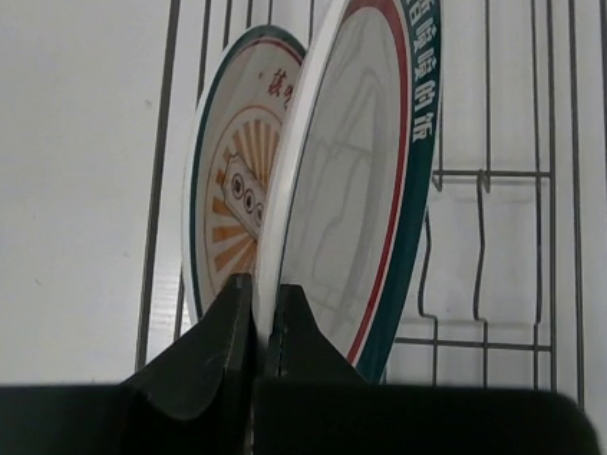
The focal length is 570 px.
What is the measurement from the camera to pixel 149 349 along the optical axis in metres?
0.40

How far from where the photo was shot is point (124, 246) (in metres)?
0.41

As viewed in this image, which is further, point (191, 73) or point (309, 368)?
point (191, 73)

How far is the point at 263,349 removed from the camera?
0.12 meters

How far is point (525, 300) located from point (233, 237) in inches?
8.44

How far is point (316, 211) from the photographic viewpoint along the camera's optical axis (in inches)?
7.55

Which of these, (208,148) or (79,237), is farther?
(79,237)

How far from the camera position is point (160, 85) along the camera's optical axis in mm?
430

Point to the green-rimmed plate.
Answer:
(356,165)

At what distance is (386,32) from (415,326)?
0.765 feet

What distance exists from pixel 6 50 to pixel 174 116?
15.9 centimetres

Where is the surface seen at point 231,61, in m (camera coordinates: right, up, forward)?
(-0.030, 0.069, 0.232)

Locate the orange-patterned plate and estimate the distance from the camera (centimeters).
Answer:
(236, 185), 26.9 centimeters

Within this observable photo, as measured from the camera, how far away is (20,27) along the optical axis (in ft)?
1.49

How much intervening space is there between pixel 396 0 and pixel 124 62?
0.31 meters

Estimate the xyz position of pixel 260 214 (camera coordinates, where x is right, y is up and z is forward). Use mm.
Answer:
(-23, 7, 293)

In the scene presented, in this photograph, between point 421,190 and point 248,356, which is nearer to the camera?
point 248,356

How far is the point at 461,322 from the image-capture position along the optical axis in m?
0.38

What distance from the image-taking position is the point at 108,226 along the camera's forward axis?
1.368 feet
